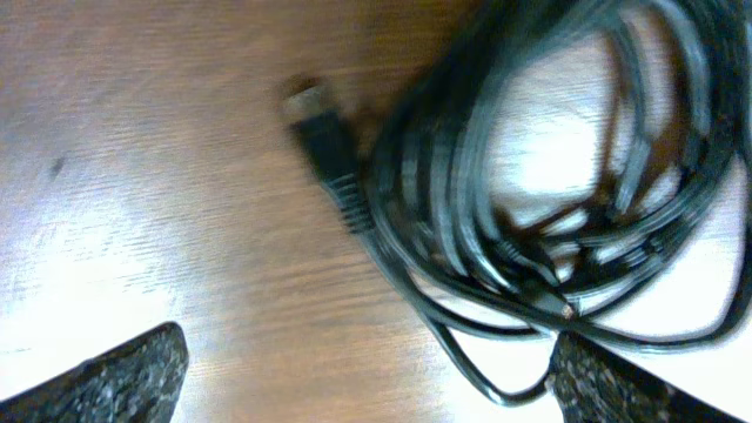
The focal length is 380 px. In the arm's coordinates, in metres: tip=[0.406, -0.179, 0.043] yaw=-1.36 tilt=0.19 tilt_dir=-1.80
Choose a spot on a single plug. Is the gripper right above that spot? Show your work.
Single plug: at (319, 123)
Where the gripper would land: (351, 236)
Offset right in the picture: about -0.009 m
Offset up in the picture: about 0.042 m
Picture right, in the arm's axes = (cos(yaw), sin(yaw)) = (cos(-1.36), sin(-1.36)) = (0.209, -0.978)
Picture up, in the arm's axes = (-sin(yaw), cos(yaw)) = (0.978, 0.209)
Move = offset right * picture right + offset up * picture up = -0.009 * (0.209, -0.978) + 0.042 * (0.978, 0.209) = (0.039, 0.018) m
Goal = tip + move = (0.406, -0.179) + (0.039, 0.018) = (0.445, -0.161) m
Distance to move = sqrt(0.039^2 + 0.018^2) = 0.043 m
Lined up (within 0.02 m)? 0.043 >= 0.02, so no
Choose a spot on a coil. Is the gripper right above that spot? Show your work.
Coil: at (554, 201)
Where the gripper would land: (351, 236)
Offset right in the picture: about 0.076 m
Offset up in the picture: about 0.008 m
Picture right, in the arm's axes = (cos(yaw), sin(yaw)) = (cos(-1.36), sin(-1.36)) = (0.209, -0.978)
Picture up, in the arm's axes = (-sin(yaw), cos(yaw)) = (0.978, 0.209)
Move = offset right * picture right + offset up * picture up = 0.076 * (0.209, -0.978) + 0.008 * (0.978, 0.209) = (0.024, -0.073) m
Goal = tip + move = (0.406, -0.179) + (0.024, -0.073) = (0.430, -0.252) m
Distance to move = sqrt(0.024^2 + (-0.073)^2) = 0.077 m
Lined up (within 0.02 m)? 0.077 >= 0.02, so no
